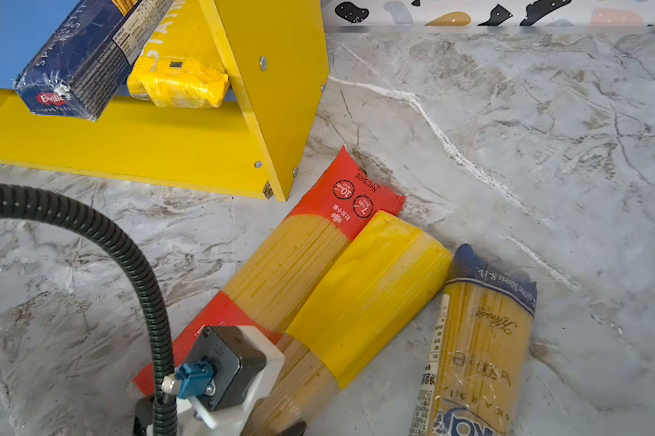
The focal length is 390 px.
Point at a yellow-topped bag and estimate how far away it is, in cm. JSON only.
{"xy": [179, 77], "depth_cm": 27.8}
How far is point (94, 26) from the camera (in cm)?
30.9
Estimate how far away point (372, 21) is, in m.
0.57
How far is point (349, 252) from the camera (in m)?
0.34
